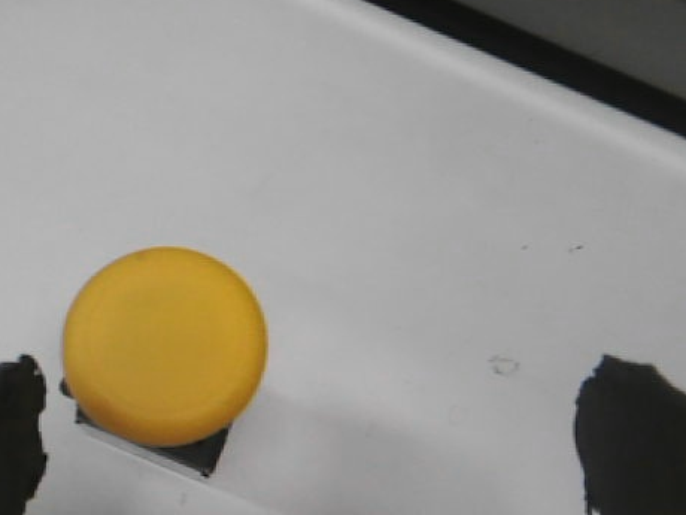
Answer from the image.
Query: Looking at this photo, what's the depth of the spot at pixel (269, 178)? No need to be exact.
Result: 0.24 m
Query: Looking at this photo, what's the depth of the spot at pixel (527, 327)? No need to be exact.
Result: 0.24 m
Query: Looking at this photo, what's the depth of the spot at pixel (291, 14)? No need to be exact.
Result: 0.27 m
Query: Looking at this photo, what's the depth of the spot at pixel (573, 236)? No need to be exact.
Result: 0.26 m
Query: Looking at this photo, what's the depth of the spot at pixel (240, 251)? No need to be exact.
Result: 0.23 m
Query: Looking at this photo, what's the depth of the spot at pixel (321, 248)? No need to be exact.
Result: 0.23 m
